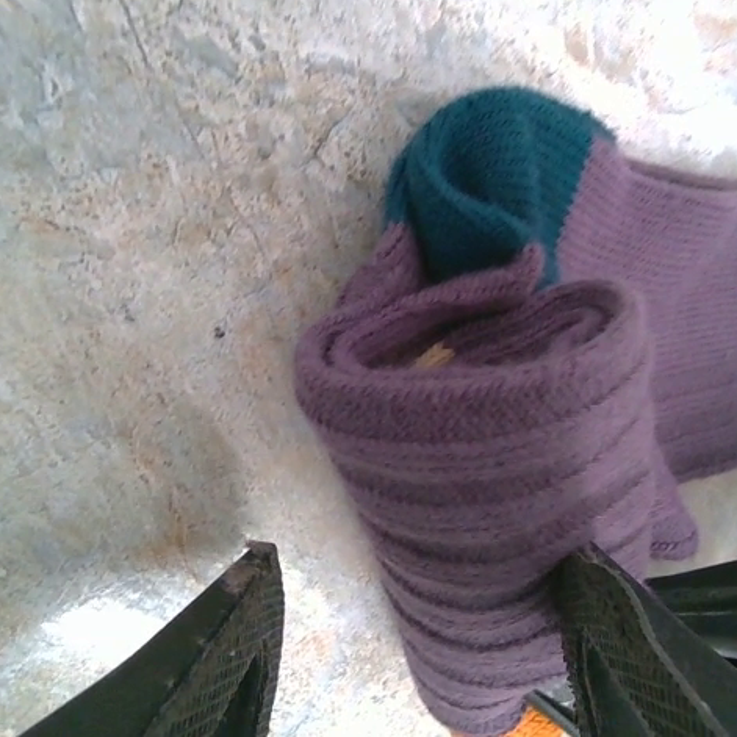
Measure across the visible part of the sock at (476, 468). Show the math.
Real span ≈ 4.8 cm
Edges: (360, 517), (651, 396)
Span in the image = √((651 - 360)² + (517 - 396)²) = 315 px
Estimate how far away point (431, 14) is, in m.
0.096
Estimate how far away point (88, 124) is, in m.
0.075
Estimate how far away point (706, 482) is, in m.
0.186
